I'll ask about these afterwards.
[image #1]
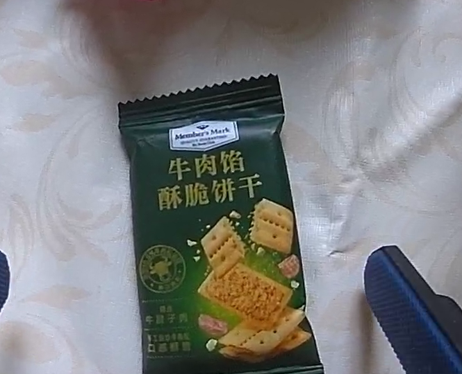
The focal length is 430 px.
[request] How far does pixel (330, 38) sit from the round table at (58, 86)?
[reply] 9.9 cm.
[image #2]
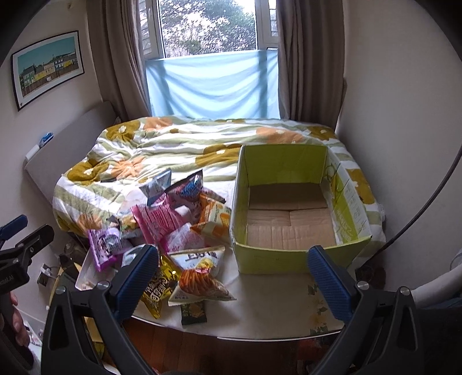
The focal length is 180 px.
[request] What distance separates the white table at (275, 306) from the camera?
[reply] 29.0 cm.
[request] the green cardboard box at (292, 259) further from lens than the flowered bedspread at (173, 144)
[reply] No.
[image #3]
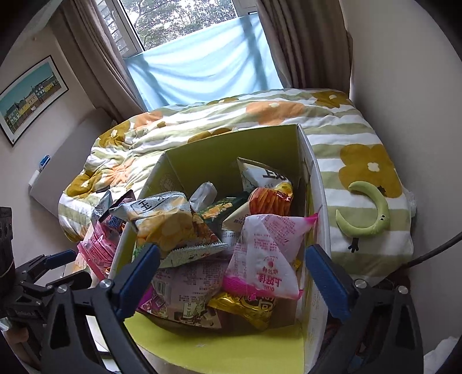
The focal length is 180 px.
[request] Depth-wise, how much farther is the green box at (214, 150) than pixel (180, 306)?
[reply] 13.5 cm.
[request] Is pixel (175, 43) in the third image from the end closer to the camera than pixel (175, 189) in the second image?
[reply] Yes.
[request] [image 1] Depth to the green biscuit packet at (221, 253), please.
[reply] 11.9 cm.
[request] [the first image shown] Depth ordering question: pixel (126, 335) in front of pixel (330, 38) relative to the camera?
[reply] Yes.
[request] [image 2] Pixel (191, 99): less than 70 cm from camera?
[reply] No.
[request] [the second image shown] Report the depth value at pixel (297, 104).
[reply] 128.0 cm.
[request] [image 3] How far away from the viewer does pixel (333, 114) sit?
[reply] 69.1 cm.
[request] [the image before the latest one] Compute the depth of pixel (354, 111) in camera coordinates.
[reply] 95.4 cm.
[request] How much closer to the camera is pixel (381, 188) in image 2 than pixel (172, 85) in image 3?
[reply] 55.1 cm.
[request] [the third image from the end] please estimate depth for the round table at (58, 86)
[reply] 14.0 cm.
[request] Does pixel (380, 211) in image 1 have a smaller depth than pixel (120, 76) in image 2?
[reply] Yes.
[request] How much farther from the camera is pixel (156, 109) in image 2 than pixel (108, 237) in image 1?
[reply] 142.5 cm.
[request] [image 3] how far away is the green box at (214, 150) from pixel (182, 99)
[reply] 143.0 cm.
